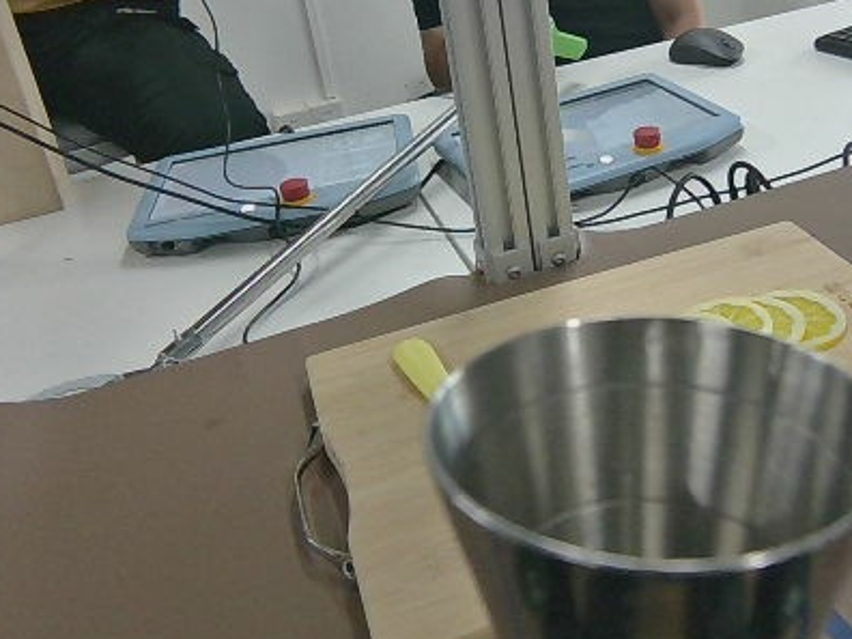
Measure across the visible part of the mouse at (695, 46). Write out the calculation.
Real size ≈ 9.9 cm
Opposite edges: (670, 46), (743, 46)
Apparent size = 743 − 670 = 73 px
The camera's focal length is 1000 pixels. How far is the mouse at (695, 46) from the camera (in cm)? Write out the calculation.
Depth = focal length × real size ÷ apparent size = 1000 × 9.9 ÷ 73 = 135.6 cm
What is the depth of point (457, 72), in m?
0.604
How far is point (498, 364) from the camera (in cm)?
23.2
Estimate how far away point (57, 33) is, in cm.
146.3
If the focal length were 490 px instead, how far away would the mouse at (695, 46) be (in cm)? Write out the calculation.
Depth = focal length × real size ÷ apparent size = 490 × 9.9 ÷ 73 = 66.5 cm
